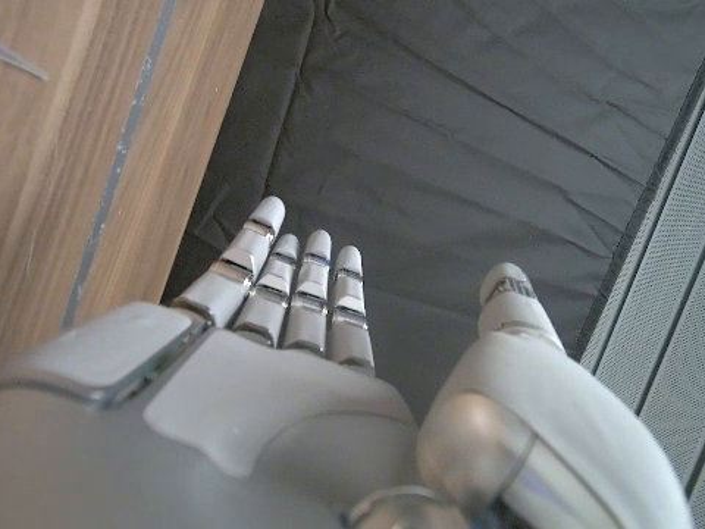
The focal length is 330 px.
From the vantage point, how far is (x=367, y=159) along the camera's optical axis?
58.4cm

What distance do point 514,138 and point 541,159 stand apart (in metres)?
0.072

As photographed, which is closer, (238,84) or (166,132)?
(166,132)

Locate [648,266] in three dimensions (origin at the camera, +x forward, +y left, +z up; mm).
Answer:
(1198, -1067, -9)

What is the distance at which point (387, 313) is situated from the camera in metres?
0.636

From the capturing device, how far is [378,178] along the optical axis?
1.945 ft

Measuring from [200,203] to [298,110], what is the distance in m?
0.214

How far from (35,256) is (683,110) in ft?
3.572

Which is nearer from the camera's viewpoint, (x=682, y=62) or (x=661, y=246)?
(x=682, y=62)

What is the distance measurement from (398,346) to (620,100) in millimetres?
645

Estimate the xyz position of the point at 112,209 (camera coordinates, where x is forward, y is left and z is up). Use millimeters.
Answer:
(275, 204, 43)

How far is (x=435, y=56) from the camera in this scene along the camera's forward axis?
1.924 ft

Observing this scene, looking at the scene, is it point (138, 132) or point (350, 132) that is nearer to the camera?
point (138, 132)

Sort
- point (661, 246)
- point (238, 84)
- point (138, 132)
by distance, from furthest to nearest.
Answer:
point (661, 246) → point (238, 84) → point (138, 132)

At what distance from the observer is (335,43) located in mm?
545

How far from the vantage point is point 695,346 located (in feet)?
3.705

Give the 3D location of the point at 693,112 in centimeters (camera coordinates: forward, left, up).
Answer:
(72.8, -73.5, 30.2)

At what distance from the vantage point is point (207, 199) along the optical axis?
532 mm

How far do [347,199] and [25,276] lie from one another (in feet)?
1.466

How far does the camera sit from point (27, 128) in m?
0.167

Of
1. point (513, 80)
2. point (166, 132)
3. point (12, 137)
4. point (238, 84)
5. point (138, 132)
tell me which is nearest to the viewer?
point (12, 137)

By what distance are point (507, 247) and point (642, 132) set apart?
0.371 meters

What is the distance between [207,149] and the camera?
0.487 m
